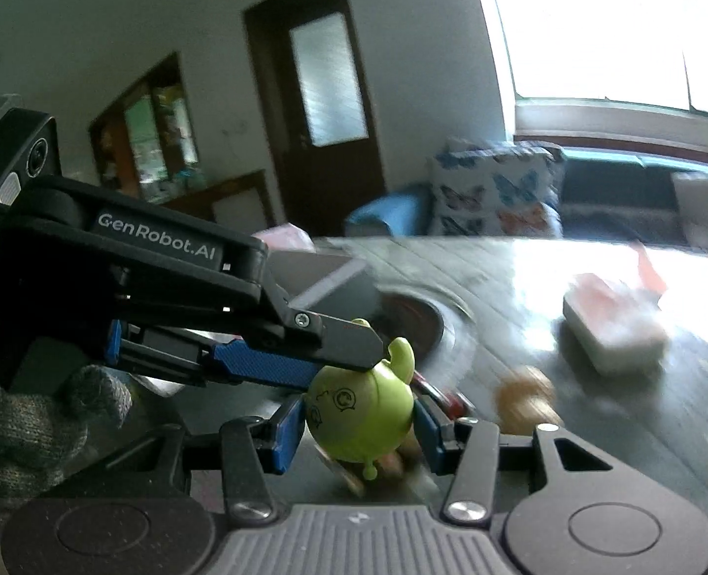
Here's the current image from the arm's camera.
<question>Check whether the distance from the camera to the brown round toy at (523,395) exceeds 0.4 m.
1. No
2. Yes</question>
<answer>1</answer>
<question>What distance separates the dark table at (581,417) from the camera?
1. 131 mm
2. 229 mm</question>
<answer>2</answer>
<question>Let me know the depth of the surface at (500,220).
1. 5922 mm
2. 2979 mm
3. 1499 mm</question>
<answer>3</answer>
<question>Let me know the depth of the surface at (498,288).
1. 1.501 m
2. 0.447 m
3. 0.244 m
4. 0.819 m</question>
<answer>2</answer>
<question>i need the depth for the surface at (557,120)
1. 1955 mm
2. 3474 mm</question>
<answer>1</answer>
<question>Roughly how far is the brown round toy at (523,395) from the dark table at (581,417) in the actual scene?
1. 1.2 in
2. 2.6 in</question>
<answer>2</answer>
